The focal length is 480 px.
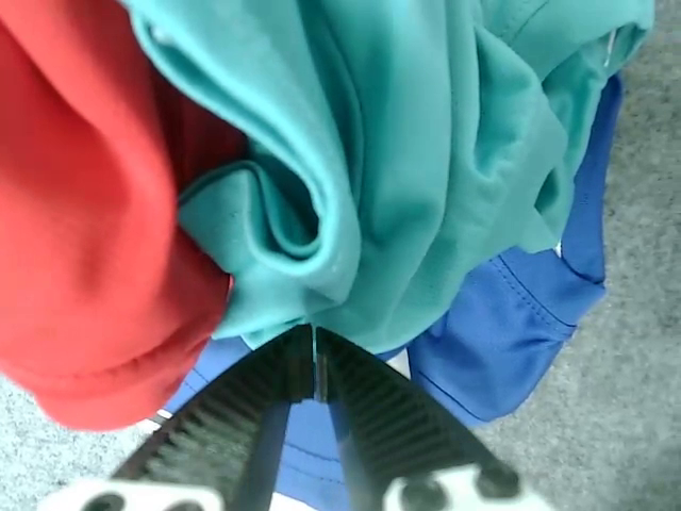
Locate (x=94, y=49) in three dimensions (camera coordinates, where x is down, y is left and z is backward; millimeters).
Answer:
(-28, 33, -65)

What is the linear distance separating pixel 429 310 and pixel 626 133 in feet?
0.42

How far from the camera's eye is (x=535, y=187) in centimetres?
14.2

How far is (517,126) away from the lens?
12.9cm

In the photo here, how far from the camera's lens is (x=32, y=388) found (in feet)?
0.29

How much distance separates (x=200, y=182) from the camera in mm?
109

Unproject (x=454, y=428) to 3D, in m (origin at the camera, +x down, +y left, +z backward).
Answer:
(0.032, -0.022, -0.090)

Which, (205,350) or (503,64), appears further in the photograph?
(205,350)

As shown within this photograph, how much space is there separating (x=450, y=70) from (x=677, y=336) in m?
0.17

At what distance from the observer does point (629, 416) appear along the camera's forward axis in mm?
218

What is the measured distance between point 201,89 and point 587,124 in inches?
5.91

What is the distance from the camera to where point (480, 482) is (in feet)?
0.25

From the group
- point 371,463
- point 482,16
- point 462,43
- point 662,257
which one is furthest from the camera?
point 662,257

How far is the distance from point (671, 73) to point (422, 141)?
0.484ft

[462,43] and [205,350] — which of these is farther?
[205,350]

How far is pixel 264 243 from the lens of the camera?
0.288 feet

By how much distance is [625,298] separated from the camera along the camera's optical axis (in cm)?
20.8

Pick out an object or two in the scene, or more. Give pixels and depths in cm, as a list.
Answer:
- red shirt (85, 234): 7.4 cm
- blue shirt (511, 319): 21.1 cm
- teal shirt (426, 170): 10.9 cm
